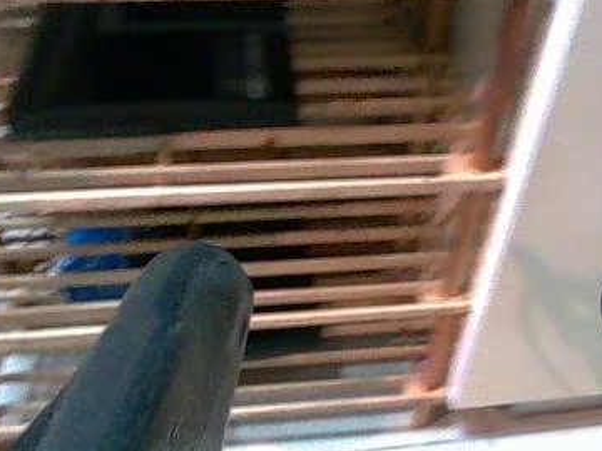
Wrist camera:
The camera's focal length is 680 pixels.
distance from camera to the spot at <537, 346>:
74.9 cm
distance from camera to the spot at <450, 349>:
81.9 cm
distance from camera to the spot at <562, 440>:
81.7 cm
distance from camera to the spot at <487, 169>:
58.2 cm
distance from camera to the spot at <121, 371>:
6.6 cm
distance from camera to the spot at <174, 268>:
9.4 cm
